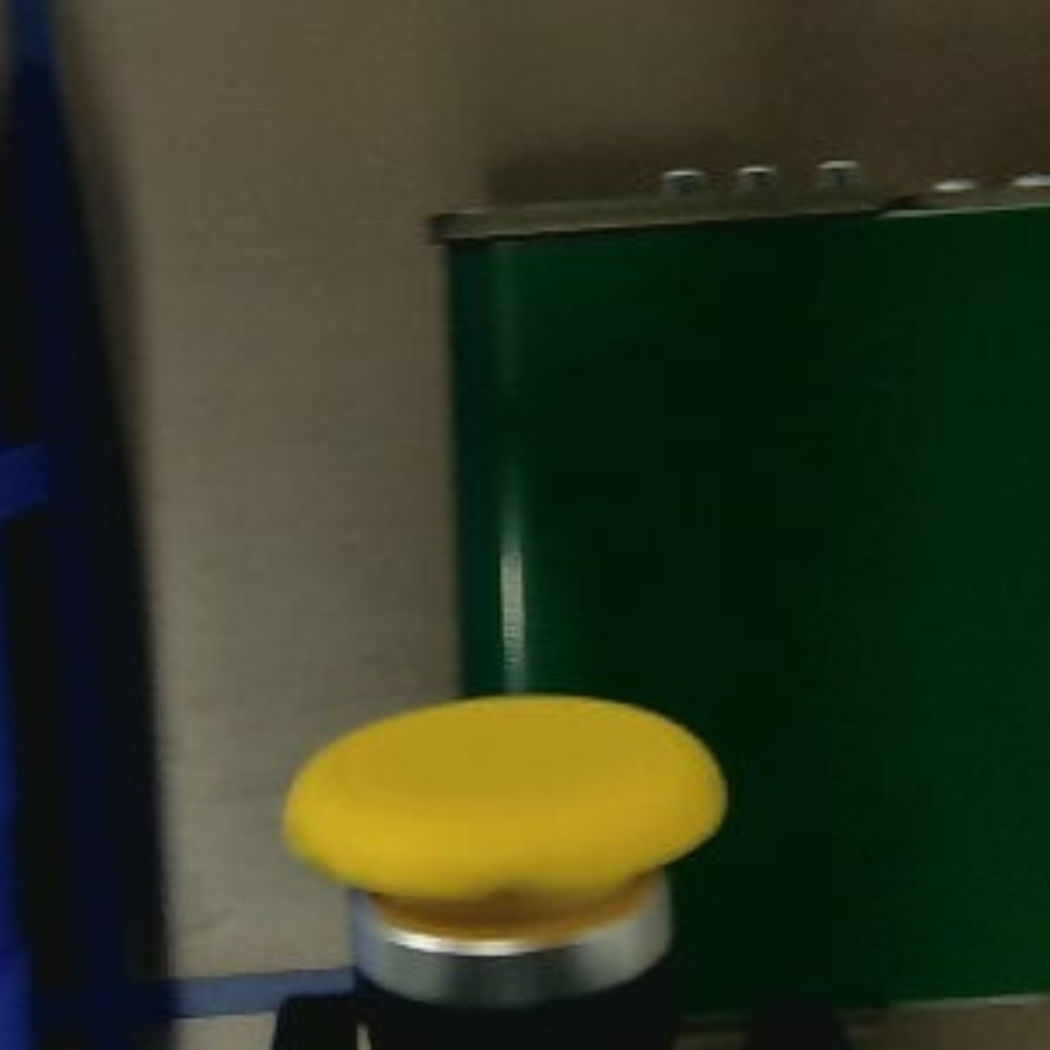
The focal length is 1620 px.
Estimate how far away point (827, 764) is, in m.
0.308
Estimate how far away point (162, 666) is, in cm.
37.8
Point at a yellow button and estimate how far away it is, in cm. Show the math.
Position in the image: (523, 796)
Edge pixels: (288, 799), (722, 799)
Size in pixels = 722 - 288 = 434 px
Actual size ≈ 4.1 cm
Depth = focal length × actual size / size in pixels = 1620 × 4.1 / 434 = 15.3 cm
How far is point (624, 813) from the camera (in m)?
0.146
